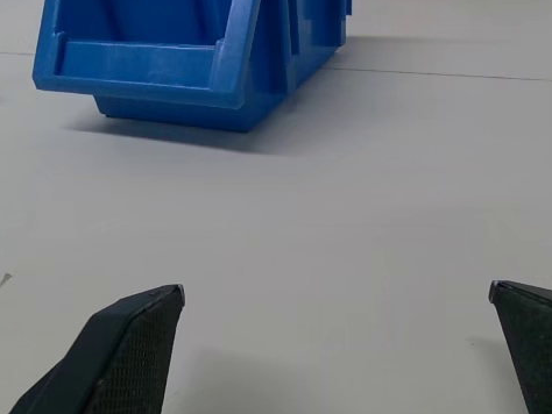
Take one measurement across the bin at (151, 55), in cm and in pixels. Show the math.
Actual span ~ 16.5 cm
Endpoints: (35, 55), (332, 55)
Span in the image = 332 - 35 = 297 px
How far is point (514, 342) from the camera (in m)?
0.092
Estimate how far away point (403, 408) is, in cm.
10.6
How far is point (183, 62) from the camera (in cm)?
19.7
